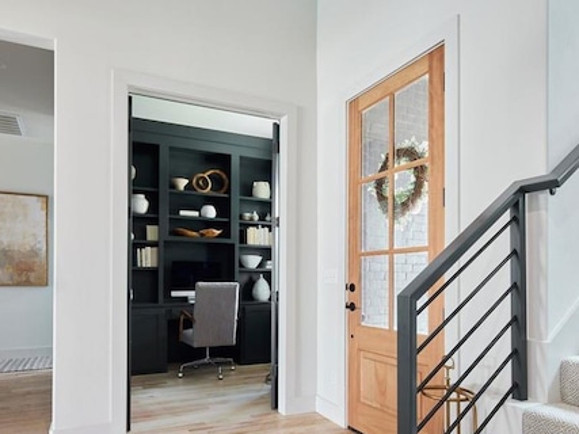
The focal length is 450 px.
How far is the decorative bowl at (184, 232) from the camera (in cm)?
533.2
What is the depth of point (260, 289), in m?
5.539
